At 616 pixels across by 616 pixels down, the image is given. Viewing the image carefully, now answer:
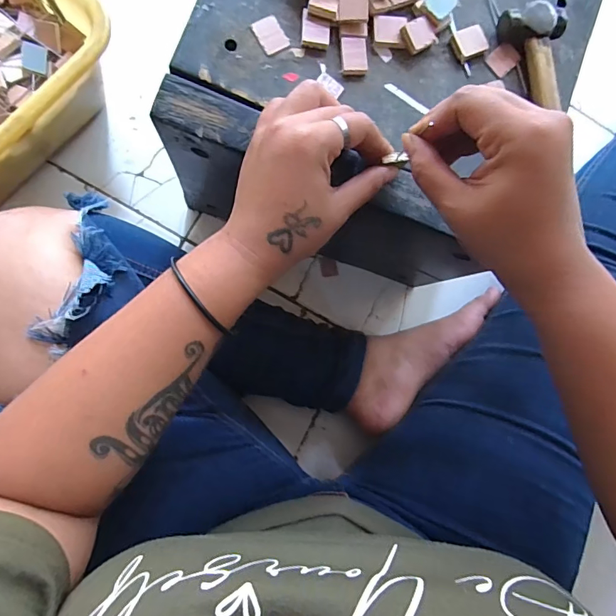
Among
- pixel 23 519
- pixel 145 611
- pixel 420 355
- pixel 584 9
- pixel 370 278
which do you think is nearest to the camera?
pixel 145 611

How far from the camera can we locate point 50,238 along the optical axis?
33.3 centimetres

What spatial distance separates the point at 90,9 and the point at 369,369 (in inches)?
16.07

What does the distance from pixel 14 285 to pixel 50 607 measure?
21.2 centimetres

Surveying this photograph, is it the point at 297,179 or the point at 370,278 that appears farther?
the point at 370,278

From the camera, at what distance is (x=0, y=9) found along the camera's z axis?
39.8cm

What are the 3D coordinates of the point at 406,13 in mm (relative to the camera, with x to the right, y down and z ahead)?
(72, -215, 319)

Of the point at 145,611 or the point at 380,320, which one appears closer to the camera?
the point at 145,611

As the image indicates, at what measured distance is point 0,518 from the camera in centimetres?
20.7

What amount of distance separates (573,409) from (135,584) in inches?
9.67

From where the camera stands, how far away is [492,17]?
32.7cm

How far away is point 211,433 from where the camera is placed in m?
0.355

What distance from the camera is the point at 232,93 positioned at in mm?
295

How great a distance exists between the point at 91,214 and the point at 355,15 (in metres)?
0.256

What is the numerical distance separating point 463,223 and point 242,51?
7.66 inches

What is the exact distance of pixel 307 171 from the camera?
9.66 inches

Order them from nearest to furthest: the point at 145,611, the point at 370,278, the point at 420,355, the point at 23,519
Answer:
the point at 145,611
the point at 23,519
the point at 420,355
the point at 370,278

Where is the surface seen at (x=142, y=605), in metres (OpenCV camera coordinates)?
(-0.066, 0.120, 0.175)

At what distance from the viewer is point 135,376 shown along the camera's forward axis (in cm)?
24.1

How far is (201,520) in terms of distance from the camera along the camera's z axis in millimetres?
329

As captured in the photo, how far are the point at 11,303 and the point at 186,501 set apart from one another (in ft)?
0.626

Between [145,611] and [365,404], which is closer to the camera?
[145,611]

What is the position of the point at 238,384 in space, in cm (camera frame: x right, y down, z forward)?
(-7.2, 7.9, 45.0)
